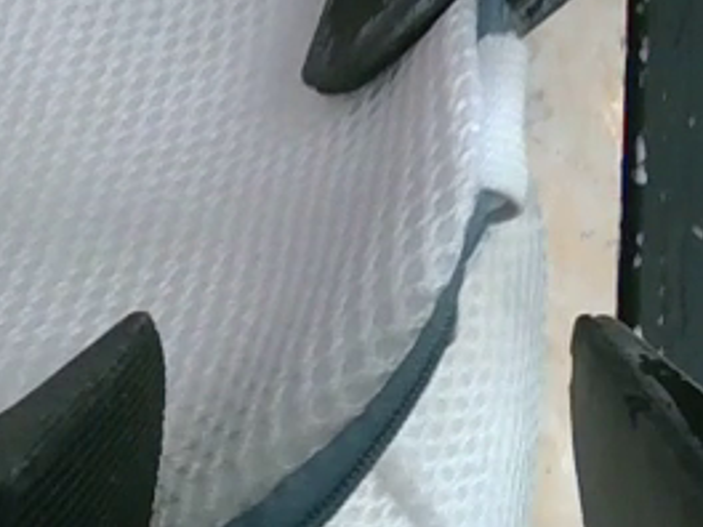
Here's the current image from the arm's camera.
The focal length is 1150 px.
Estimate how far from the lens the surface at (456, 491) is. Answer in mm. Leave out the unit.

201

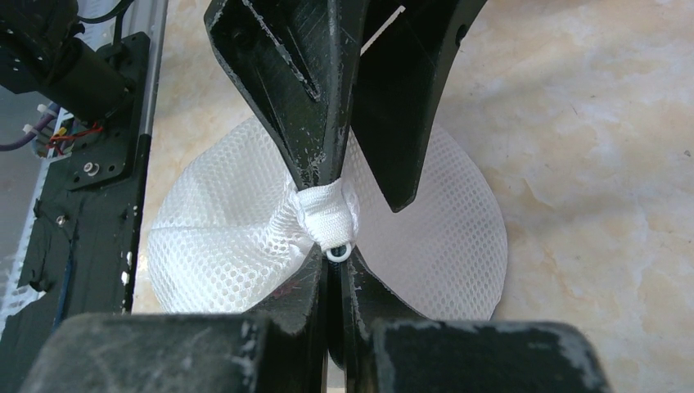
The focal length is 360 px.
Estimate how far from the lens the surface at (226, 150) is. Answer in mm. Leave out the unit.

206

